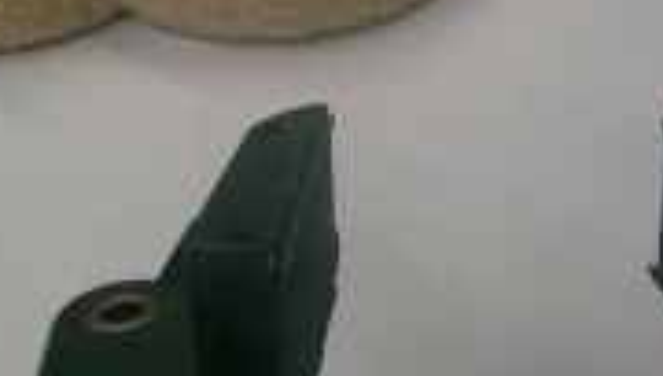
Guess how far point (116, 167) is from the lens. No need to be exact. Answer: 0.21 m
Checking: how far is point (300, 359) from my camera right now? No need to be exact. Answer: 0.08 m
Does point (20, 35) appear closer to the camera than point (359, 175) in this picture? (Y/N) Answer: N
From where this photo was taken, how far away is point (476, 79)? No need to be exact. Answer: 0.21 m
